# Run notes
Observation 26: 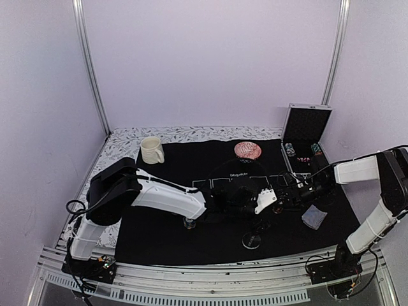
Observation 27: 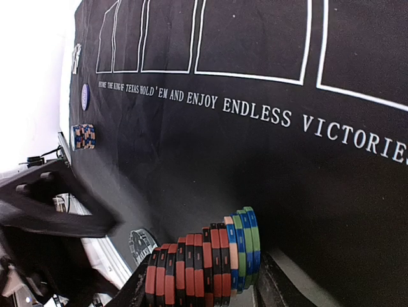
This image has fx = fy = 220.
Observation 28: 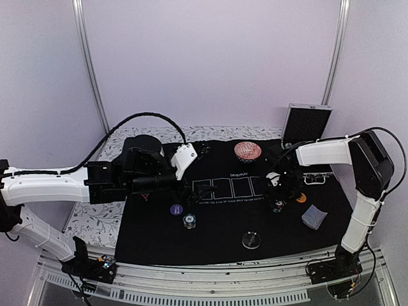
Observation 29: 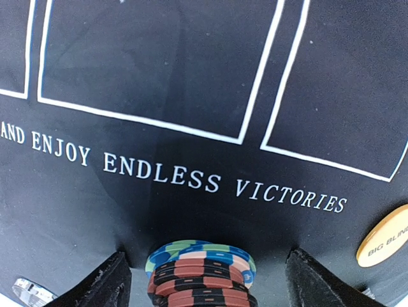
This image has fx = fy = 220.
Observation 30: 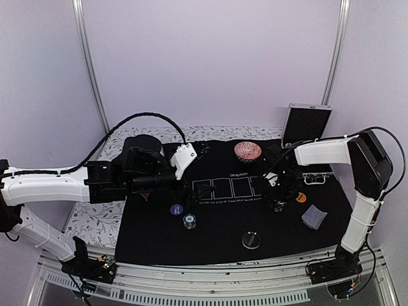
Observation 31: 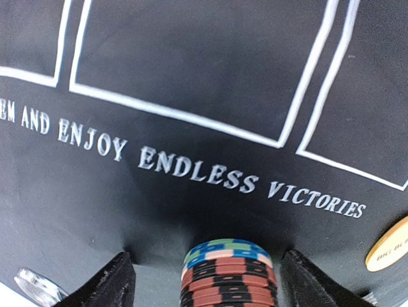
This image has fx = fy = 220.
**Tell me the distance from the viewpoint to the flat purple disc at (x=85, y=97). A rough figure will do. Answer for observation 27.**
about 13 inches

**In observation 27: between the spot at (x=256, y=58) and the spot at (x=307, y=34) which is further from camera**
the spot at (x=256, y=58)

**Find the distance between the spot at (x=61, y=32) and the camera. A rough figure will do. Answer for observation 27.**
about 23 inches

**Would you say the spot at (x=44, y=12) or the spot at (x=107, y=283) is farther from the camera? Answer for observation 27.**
the spot at (x=44, y=12)

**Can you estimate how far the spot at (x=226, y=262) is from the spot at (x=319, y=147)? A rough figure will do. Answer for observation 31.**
about 2 inches

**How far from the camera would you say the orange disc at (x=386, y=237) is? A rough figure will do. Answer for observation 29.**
about 3 inches

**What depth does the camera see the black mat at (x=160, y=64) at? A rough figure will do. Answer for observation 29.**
about 2 inches

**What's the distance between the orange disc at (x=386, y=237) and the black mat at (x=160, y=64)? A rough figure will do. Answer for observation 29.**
about 5 inches

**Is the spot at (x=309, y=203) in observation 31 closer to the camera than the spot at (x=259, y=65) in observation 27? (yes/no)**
yes

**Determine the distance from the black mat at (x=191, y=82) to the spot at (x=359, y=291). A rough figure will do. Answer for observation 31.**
about 7 inches

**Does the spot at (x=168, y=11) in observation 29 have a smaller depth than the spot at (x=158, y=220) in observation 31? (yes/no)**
yes

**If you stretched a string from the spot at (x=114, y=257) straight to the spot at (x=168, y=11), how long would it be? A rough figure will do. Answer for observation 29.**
about 4 inches

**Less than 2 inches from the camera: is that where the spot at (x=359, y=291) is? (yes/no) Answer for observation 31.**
no

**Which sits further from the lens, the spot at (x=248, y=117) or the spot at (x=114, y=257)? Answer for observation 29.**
the spot at (x=114, y=257)

